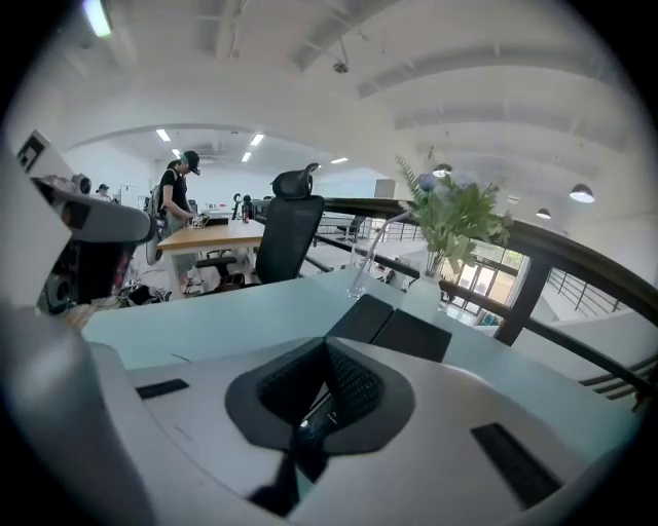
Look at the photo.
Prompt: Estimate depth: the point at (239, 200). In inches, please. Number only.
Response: 99.3

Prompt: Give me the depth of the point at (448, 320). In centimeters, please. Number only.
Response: 31.0

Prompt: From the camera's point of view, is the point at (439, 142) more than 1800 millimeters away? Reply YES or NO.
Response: YES

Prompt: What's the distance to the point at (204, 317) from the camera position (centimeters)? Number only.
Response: 24.9

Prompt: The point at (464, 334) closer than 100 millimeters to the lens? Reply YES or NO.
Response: NO

